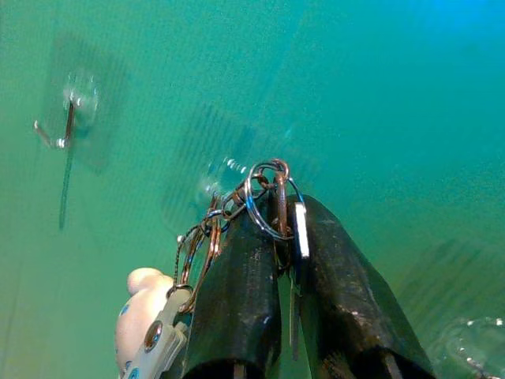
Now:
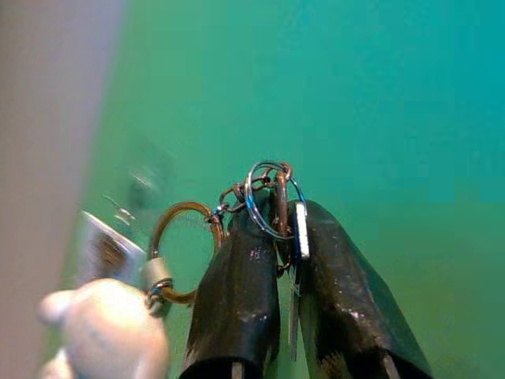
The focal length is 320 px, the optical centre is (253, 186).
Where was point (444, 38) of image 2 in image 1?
out of view
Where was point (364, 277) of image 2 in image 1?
on the gripper
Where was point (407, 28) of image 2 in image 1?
out of view
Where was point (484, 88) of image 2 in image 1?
out of view
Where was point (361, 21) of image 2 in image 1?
out of view
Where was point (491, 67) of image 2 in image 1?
out of view
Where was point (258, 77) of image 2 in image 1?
out of view
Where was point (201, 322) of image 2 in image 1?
on the gripper
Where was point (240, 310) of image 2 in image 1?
on the gripper
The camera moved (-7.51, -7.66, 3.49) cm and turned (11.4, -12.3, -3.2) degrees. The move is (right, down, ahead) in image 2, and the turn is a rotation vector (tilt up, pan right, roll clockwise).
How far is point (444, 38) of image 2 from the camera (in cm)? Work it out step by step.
Match in image 1: out of view, so can't triangulate
Depth ~ 10.0 cm
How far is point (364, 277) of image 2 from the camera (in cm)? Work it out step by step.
Match in image 1: it moves with the camera, so can't triangulate
Depth ~ 6.6 cm
